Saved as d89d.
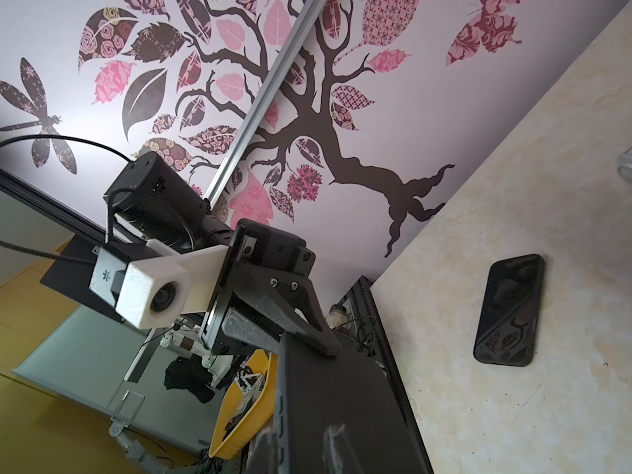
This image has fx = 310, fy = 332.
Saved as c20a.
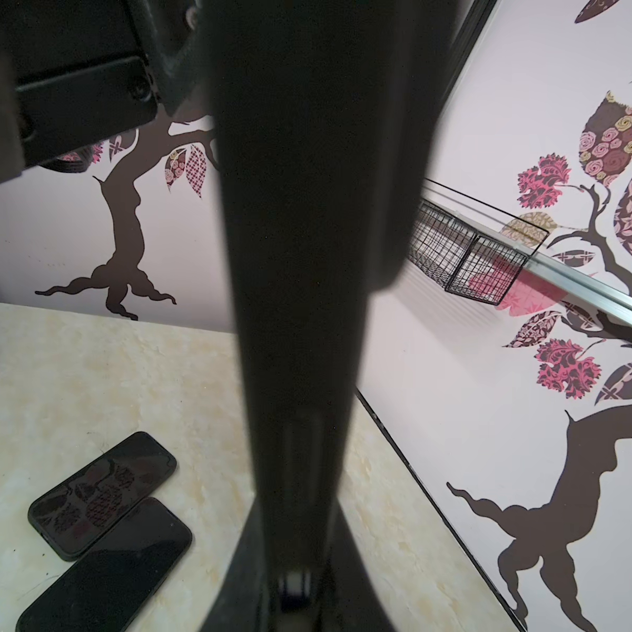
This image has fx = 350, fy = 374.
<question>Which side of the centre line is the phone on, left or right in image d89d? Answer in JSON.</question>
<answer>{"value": "right"}</answer>
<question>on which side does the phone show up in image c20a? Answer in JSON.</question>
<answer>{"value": "left"}</answer>
